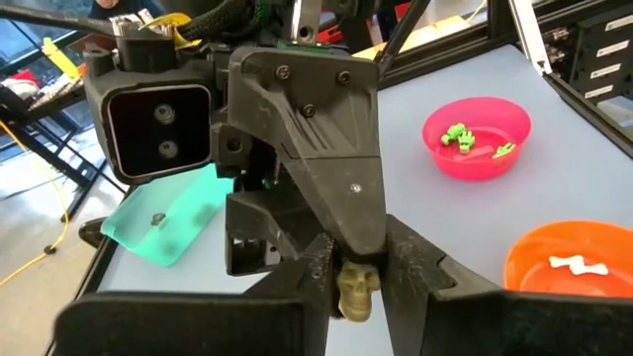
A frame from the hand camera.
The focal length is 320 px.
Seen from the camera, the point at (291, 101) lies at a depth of 0.121 m.
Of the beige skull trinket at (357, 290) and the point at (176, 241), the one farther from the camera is the point at (176, 241).
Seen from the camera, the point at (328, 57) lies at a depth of 0.119 m.
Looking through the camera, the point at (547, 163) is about 0.361 m away.
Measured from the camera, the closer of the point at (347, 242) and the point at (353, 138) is the point at (347, 242).
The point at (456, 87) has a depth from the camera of 0.506 m.
